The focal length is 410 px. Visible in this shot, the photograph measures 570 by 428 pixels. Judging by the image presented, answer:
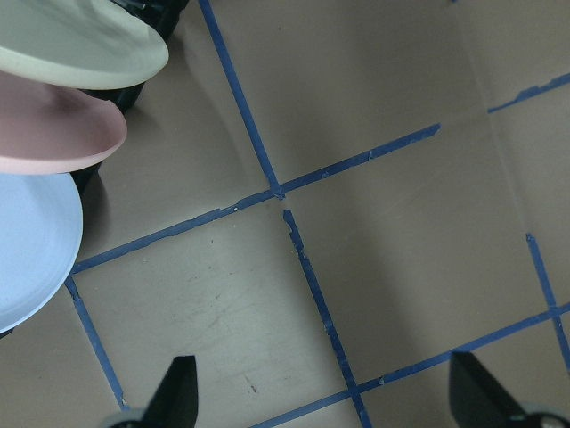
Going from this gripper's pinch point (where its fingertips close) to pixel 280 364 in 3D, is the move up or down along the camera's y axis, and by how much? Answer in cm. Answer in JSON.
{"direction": "down", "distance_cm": 10.8}

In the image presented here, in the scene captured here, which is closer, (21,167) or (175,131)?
(21,167)

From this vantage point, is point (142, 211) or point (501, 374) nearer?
point (142, 211)

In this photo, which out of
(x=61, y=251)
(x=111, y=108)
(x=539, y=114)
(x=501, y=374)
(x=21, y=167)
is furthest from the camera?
(x=501, y=374)

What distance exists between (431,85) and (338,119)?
4.05 inches

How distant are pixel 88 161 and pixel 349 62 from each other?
26.8 centimetres

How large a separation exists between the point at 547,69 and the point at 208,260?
1.348 feet

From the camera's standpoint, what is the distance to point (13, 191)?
41.3 centimetres

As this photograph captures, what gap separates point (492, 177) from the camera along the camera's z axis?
1.452ft

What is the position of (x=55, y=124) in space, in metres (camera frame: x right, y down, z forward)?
(-0.190, -0.072, 0.334)

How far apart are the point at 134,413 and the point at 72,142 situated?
0.303 m

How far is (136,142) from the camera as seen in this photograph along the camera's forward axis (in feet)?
1.383

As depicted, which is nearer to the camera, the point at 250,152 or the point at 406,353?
the point at 250,152

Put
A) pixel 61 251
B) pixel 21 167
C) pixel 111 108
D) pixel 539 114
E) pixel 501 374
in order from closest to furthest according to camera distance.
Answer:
1. pixel 21 167
2. pixel 111 108
3. pixel 61 251
4. pixel 539 114
5. pixel 501 374

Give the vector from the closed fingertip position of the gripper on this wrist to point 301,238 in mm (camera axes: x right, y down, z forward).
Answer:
(2, -31, 280)

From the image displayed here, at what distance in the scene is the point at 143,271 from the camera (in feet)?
1.432

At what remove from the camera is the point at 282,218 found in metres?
0.437

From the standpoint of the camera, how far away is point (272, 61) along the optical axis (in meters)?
0.419

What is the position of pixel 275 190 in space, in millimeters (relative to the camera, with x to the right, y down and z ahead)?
(-14, -24, 434)

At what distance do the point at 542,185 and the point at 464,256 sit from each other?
11.4 cm

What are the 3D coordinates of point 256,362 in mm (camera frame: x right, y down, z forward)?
(-35, 164, 452)

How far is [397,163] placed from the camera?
0.436 m

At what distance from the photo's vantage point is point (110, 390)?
0.448 m

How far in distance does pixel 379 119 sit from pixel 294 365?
28.1 centimetres

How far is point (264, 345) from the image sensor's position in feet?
1.478

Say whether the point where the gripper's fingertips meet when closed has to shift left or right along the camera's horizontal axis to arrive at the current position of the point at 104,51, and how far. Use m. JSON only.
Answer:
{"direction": "left", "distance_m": 0.146}

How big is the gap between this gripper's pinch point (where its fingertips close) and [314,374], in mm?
320
